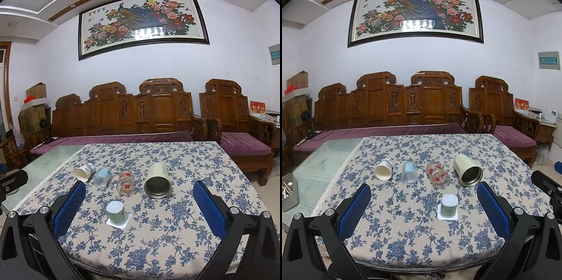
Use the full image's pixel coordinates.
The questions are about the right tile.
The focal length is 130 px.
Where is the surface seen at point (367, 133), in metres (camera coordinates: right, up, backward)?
(-0.594, 0.075, -1.345)

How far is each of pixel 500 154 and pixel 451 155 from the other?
0.997ft

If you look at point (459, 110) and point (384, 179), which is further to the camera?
point (459, 110)

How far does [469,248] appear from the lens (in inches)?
9.27

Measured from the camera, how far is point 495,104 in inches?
60.50

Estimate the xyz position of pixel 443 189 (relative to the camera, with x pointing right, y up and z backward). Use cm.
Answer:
(7.8, -18.1, -45.5)

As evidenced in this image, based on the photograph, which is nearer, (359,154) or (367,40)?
(359,154)

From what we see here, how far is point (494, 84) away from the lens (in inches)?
58.02

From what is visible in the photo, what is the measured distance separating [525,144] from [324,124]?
2550 mm

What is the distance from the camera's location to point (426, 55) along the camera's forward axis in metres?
1.402

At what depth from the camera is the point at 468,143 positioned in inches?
31.74

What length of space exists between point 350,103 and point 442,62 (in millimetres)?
1295

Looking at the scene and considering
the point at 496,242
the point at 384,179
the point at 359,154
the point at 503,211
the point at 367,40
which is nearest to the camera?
the point at 503,211

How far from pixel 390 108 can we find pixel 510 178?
143.2cm

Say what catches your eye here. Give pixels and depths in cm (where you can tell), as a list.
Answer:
- table [403,237]: 28.2 cm
- cream metal tumbler [468,173]
- clear plastic cup [408,172]
- white paper cup [383,171]: 50.0 cm
- white square coaster [440,217]: 34.4 cm

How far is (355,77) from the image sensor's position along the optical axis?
146.4 cm

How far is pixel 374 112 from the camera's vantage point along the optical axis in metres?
1.545

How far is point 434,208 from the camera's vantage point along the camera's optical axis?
37.6cm
